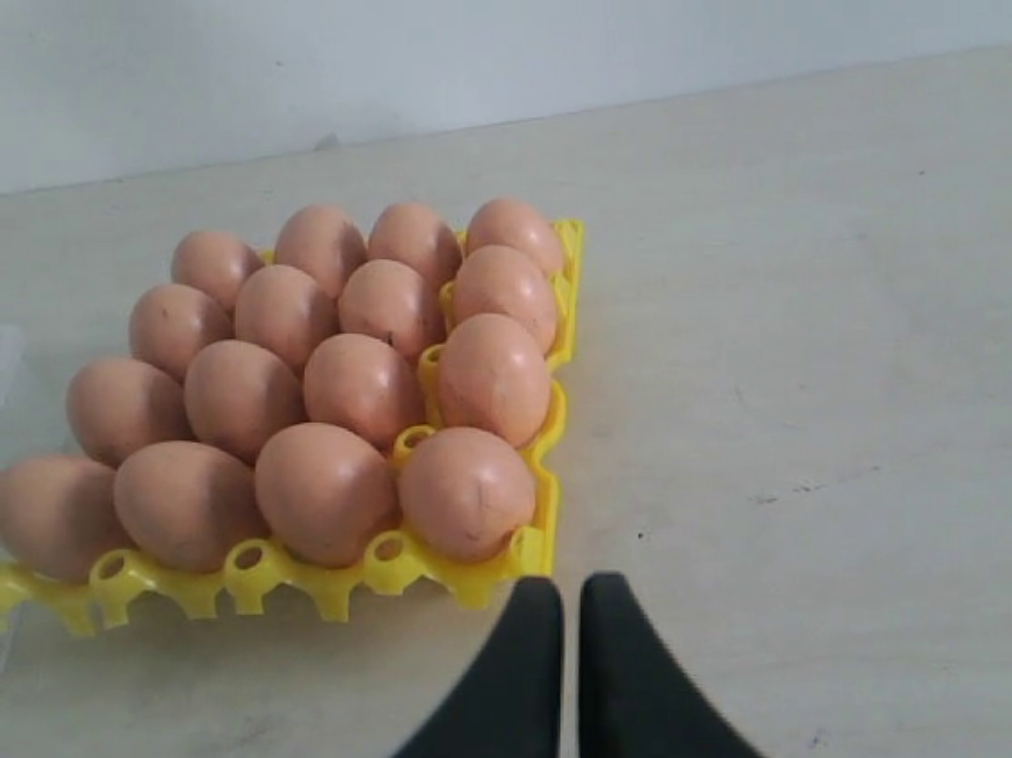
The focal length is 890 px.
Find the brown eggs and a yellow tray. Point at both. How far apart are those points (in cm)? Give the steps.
Brown eggs: pixel (468, 492), depth ≈ 28.2 cm
Yellow tray: pixel (481, 577), depth ≈ 29.1 cm
Offset in the image plane ≈ 2.9 cm
Depth offset = 29.1 − 28.2 = 0.9 cm
Total distance = √(offset in the image plane² + depth offset²) = √(2.9² + 0.9²) = 3.0 cm
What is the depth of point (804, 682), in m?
0.279
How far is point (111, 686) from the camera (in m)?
0.316
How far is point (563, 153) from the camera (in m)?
0.589
